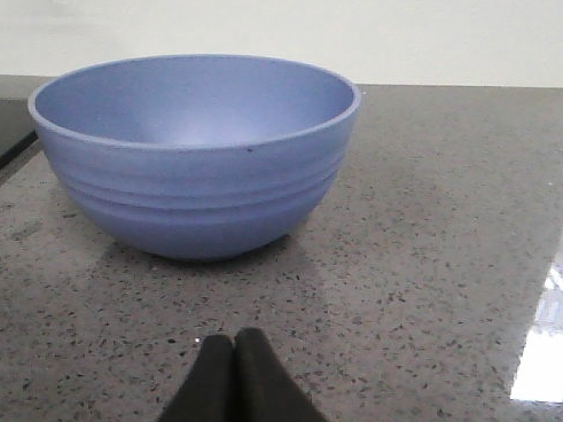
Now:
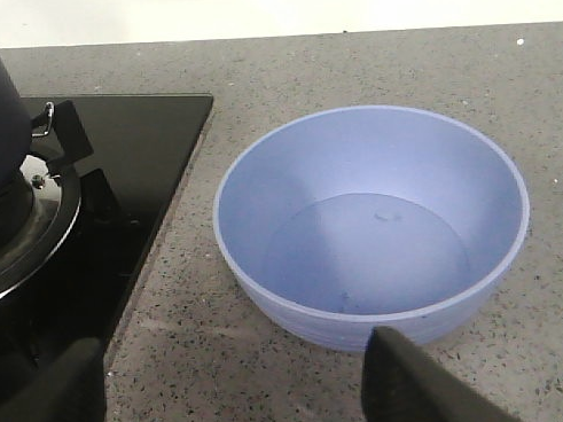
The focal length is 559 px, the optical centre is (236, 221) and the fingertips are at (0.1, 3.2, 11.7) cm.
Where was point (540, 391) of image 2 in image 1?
[382, 301]
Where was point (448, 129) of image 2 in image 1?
[288, 69]
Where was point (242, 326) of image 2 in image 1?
[57, 259]
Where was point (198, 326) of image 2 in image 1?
[1, 259]
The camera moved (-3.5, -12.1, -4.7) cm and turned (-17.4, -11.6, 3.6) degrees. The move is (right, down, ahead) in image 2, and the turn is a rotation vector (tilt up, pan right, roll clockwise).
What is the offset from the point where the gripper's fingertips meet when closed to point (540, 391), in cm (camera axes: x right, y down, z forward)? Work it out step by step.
Match in image 1: (382, 301)
Lens distortion: small
Without the rotation = (382, 301) rotated by (17.4, 11.6, -3.6) degrees = (513, 115)
Disparity in y = 115 − 391 = -276 px
Pixels from centre = 115 − 221 = -106 px
Depth = (focal length × move down − pixels from centre × move ahead) ÷ disparity = (559 × (-12.1) − (-106) × (-4.7)) ÷ (-276) = (-6763.9 − 498.2) ÷ (-276) = -7262.1 ÷ (-276) = 26.3 cm
Right of the camera ≈ 14.1 cm
Down from the camera ≈ 7.9 cm
From the fingertips = (right, down, depth) − fingertips = (14.1, 7.9, 26.3) − (0.1, 3.2, 11.7) = (14.0, 4.7, 14.6) cm
Between the fingers? no
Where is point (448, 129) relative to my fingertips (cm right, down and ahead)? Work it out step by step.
Match in image 1: (288, 69)
Lens distortion: small
Without the rotation = (288, 69) rotated by (17.4, 11.6, -3.6) degrees = (406, -157)
Disparity in y = -157 − 129 = -286 px
Pixels from centre = -157 − 221 = -378 px
Depth = (focal length × move down − pixels from centre × move ahead) ÷ disparity = (559 × (-12.1) − (-378) × (-4.7)) ÷ (-286) = (-6763.9 − 1776.6) ÷ (-286) = -8540.5 ÷ (-286) = 29.9 cm
Right of the camera = (x − centre x) × depth ÷ focal length = (448 − 236) × 29.9 ÷ 559 = 11.3 cm
Down from the camera = (y − centre y) × depth ÷ focal length = (129 − 221) × 29.9 ÷ 559 = -4.9 cm
From the fingertips = (right, down, depth) − fingertips = (11.3, -4.9, 29.9) − (0.1, 3.2, 11.7) = (11.2, -8.1, 18.2) cm
Between the fingers? no
